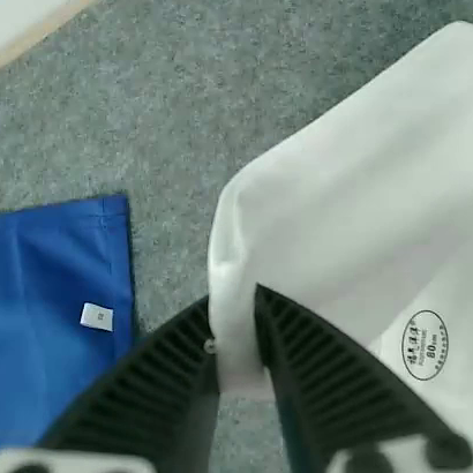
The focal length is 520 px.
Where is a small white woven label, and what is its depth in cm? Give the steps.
Pixel: (96, 316)
Edge pixels: (82, 313), (112, 320)
Size in pixels = √((112 − 82)² + (320 − 313)²) = 31 px
Actual size ≈ 1.7 cm
Distance from the camera = focal length × actual size / size in pixels = 520 × 1.7 / 31 = 28.5 cm
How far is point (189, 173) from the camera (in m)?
0.309
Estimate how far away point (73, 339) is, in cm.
27.8
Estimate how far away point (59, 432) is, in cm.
8.1
